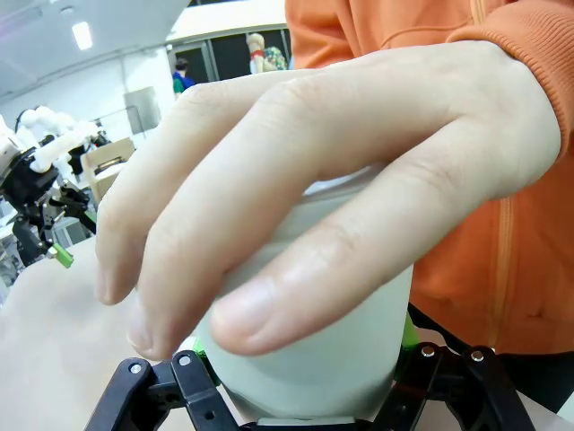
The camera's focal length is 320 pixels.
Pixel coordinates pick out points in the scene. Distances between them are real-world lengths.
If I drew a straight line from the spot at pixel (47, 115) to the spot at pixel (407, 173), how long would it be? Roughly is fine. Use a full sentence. The 3D distance between the spot at pixel (47, 115) and the spot at pixel (407, 173) comes to 236 cm.
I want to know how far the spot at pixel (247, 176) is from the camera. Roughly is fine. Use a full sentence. The camera is separated from the spot at pixel (247, 176) by 7 cm.
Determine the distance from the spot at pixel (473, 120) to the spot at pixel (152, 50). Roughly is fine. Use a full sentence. Measured point to point, the spot at pixel (473, 120) and the spot at pixel (152, 50) are 668 cm apart.
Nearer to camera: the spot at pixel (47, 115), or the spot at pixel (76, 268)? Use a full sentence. Of the two, the spot at pixel (47, 115) and the spot at pixel (76, 268), the one nearest the camera is the spot at pixel (76, 268).
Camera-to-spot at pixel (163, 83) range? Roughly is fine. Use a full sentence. The range from the camera to the spot at pixel (163, 83) is 559 cm.
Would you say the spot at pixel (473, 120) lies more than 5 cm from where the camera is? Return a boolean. True
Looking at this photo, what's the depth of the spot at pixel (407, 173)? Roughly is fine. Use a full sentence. Looking through the camera, the spot at pixel (407, 173) is about 7 cm away.
